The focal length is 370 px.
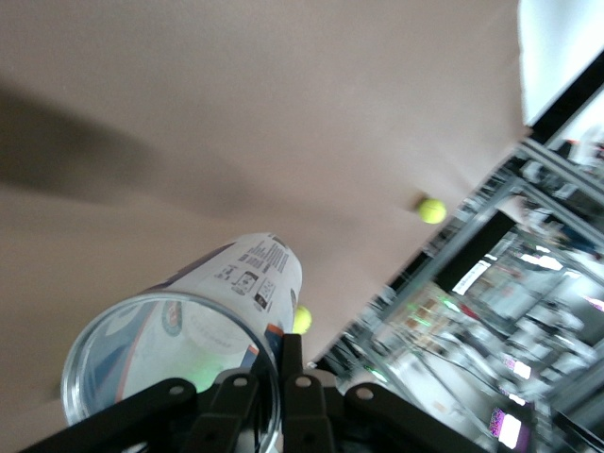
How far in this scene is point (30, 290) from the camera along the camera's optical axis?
379 millimetres

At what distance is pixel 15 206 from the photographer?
1.021ft

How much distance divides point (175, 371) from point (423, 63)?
54.1cm

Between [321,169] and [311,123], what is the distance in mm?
99

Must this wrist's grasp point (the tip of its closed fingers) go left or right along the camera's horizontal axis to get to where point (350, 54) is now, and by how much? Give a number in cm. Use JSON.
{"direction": "right", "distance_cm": 6.5}

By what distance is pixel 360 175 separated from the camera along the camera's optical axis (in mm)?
660

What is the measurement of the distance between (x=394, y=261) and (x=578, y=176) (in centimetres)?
64.7

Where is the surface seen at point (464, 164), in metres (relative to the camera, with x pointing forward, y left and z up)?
(0.981, -0.430, 0.177)

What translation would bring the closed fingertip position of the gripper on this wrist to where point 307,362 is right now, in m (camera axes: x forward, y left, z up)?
(1.215, -0.019, -0.438)

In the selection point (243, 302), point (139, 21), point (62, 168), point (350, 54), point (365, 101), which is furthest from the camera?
point (365, 101)

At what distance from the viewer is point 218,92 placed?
0.362 metres

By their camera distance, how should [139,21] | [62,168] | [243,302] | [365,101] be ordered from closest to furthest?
[243,302], [139,21], [62,168], [365,101]

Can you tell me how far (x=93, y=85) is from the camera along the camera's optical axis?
286 millimetres

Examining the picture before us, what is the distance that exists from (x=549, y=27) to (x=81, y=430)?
965 mm

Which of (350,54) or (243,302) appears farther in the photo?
(350,54)

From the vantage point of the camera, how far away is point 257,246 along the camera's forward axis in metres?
0.203

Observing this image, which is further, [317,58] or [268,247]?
[317,58]

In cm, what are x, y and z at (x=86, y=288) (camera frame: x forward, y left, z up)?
(42.7, 25.7, -6.8)

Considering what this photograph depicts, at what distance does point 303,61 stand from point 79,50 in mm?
220

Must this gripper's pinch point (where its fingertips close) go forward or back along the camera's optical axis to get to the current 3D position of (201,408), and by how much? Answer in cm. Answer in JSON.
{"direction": "back", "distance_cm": 5.5}

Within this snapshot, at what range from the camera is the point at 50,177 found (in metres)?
0.313

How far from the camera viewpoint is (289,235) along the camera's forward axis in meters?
0.642

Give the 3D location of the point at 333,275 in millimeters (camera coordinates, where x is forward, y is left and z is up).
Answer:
(922, -72, -112)

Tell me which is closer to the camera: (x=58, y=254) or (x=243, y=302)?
(x=243, y=302)

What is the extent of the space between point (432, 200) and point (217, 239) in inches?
24.11

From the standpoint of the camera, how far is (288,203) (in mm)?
573

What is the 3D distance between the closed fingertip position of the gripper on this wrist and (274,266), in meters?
0.050
